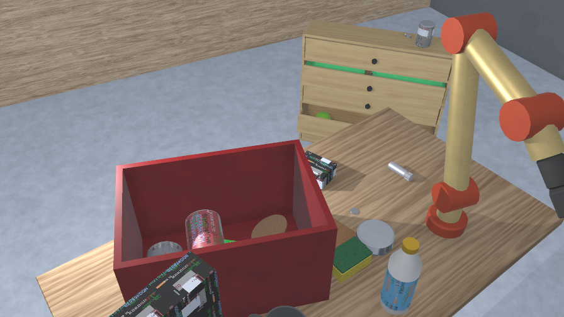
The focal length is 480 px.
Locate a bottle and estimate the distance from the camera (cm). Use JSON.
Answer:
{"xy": [401, 278], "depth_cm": 88.7}

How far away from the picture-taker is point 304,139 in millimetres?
2810

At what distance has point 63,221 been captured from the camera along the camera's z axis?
2.341 metres

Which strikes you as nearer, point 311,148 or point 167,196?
point 167,196

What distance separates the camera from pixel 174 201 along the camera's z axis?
1.049 m

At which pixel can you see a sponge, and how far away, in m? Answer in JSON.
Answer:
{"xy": [350, 259], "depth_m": 1.016}

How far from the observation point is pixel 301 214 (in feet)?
3.483

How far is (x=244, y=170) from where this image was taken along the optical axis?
1.039 m

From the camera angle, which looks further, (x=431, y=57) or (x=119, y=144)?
(x=119, y=144)

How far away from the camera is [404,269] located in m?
0.877

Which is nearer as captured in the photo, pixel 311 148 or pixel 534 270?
pixel 311 148

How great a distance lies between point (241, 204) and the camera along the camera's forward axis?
110.3 cm

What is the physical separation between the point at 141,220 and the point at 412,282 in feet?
1.920

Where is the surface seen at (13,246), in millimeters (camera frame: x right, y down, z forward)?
(-1239, 405, 2221)

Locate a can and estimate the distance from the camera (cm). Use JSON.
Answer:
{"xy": [376, 236], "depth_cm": 107.0}

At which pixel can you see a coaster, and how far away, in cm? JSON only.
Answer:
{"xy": [270, 226], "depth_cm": 109.0}

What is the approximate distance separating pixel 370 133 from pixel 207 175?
58.4 cm

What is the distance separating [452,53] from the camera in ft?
3.029

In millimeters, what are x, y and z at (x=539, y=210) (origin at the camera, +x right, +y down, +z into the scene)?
(634, 128, 1184)

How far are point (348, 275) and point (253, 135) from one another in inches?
75.47

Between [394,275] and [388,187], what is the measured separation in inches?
15.08
